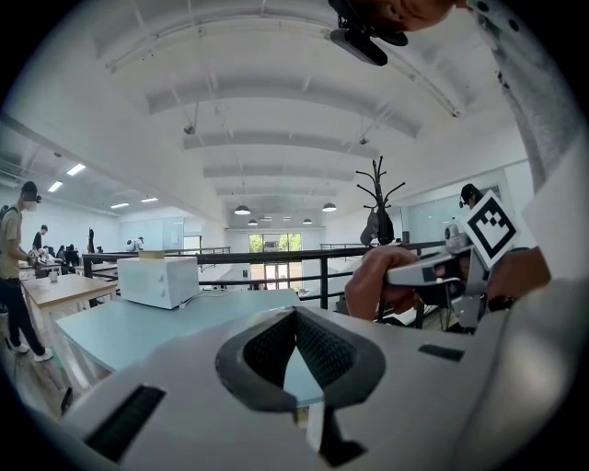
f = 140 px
Quick one: depth of the surface at (306, 258)? Use a full sentence.

By my estimate, the surface at (306, 258) is 1.2 m from the camera.

Guess how far the surface at (267, 115) is from the lens. Use a full sentence.

The camera sees the surface at (267, 115) at a depth of 2.5 m.

distance camera the surface at (420, 210)
Use a full sentence.

The surface at (420, 210) lies at roughly 4.1 m from the camera.

Depth comparison between the surface at (168, 242) and the surface at (416, 178): which is farther? Use a full sentence.

Seen from the camera, of the surface at (168, 242) and the surface at (416, 178) the further one is the surface at (168, 242).

How much distance separates the camera from the surface at (330, 235)? Use a full sentence.

The camera depth at the surface at (330, 235) is 6.4 m.

